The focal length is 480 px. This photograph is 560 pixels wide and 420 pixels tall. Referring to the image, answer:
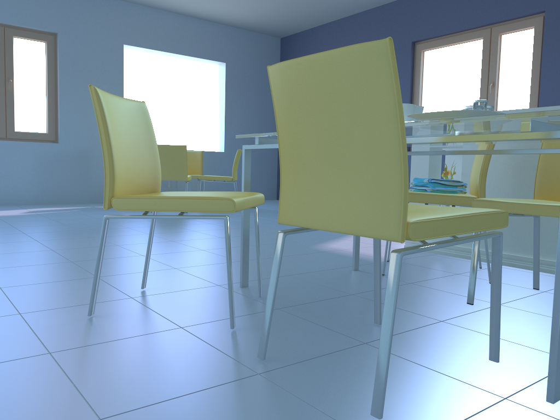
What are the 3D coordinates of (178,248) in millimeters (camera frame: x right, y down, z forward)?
(-587, 220, 2808)

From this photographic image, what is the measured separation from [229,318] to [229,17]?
234 inches

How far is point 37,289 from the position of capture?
1.79 metres

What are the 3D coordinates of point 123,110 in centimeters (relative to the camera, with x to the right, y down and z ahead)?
(-51, -33, 160)

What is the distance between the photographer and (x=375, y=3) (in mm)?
5829

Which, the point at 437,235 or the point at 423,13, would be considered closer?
the point at 437,235

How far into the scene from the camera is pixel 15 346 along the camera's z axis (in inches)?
48.2

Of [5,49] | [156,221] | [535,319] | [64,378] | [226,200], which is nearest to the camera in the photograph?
[64,378]

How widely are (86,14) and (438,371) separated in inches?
234

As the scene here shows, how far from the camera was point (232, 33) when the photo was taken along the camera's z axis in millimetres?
6961

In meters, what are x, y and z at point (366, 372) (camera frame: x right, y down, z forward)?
(0.20, 0.38, 1.12)

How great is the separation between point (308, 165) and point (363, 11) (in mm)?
5705

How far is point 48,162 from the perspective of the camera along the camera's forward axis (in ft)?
18.4

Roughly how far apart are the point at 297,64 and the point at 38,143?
5337 millimetres

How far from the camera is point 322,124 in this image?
3.29 ft

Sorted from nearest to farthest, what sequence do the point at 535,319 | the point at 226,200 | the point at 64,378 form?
1. the point at 64,378
2. the point at 226,200
3. the point at 535,319

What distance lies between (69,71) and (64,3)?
0.77 meters

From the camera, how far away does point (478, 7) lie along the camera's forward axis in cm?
492

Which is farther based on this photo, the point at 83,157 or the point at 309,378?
the point at 83,157

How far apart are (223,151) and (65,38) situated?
2469 millimetres

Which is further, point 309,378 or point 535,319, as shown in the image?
point 535,319

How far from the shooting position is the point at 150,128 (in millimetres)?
1733

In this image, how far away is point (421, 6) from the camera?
5.45 m
